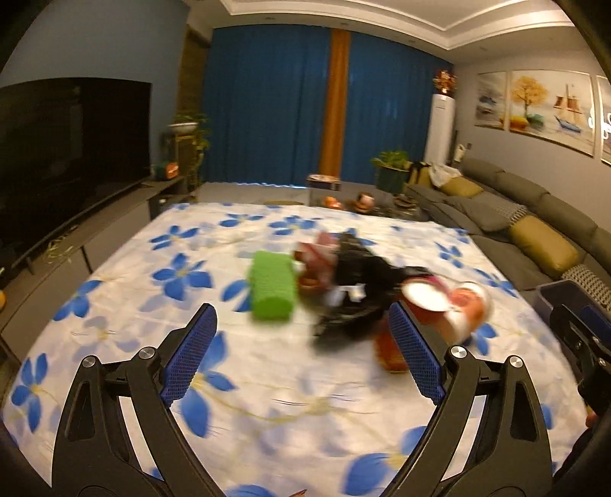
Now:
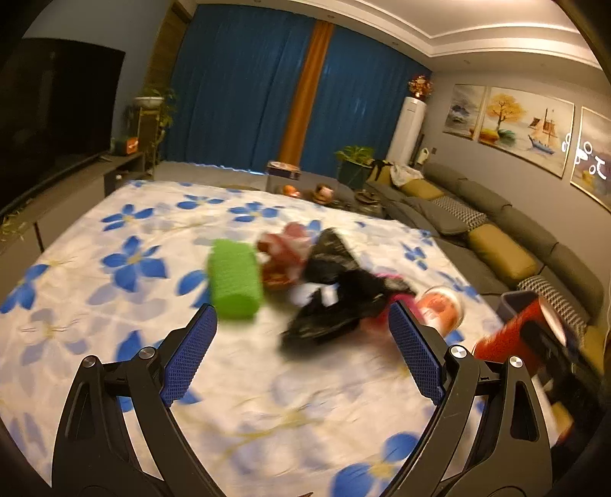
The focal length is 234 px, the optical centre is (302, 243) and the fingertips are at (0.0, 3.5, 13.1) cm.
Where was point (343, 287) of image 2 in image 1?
[367, 287]
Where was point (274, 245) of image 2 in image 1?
[307, 253]
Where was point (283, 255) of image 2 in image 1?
[315, 261]
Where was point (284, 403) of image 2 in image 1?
[311, 393]
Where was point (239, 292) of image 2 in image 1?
[275, 296]
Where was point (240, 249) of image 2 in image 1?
[276, 259]
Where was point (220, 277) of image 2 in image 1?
[259, 284]
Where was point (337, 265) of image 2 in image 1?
[359, 265]
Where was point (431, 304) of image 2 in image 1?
[457, 299]
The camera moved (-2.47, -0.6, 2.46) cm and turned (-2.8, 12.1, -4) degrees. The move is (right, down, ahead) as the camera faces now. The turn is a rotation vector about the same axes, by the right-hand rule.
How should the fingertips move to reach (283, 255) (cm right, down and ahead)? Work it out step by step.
Same point in image 1: (315, 261)
Lens distortion: small
Without the rotation = (315, 261) rotated by (2.8, -12.1, 4) degrees = (264, 249)
Shift in x = 264 - 283 = -19 px
Pixels from centre = 264 - 302 = -38 px
Depth = (focal length × move right - pixels from centre × move ahead) / shift = (234 × (-2.47) - (-38) × 2.46) / (-19) = (-577.98 - (-93.48)) / (-19) = -484.5 / (-19) = 25.5 cm
Right of the camera = (x - centre x) × depth / focal length = (283 - 302) × 25.5 / 234 = -2.1 cm
Down from the camera = (y - centre y) × depth / focal length = (255 - 243) × 25.5 / 234 = 1.3 cm
Offset = (right, down, depth) - fingertips = (-2.1, 1.3, 25.5) - (0.0, 3.5, 13.1) = (-2.1, -2.2, 12.4) cm
Would the fingertips close on that exact spot? no
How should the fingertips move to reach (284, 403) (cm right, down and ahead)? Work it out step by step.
Same point in image 1: (311, 393)
Lens distortion: too large to triangulate
Depth by eye ≈ 15.6 cm
Right of the camera ≈ -1.5 cm
Down from the camera ≈ 12.9 cm
Offset = (right, down, depth) - fingertips = (-1.5, 12.9, 15.6) - (0.0, 3.5, 13.1) = (-1.5, 9.4, 2.5) cm
Would the fingertips close on that exact spot? no
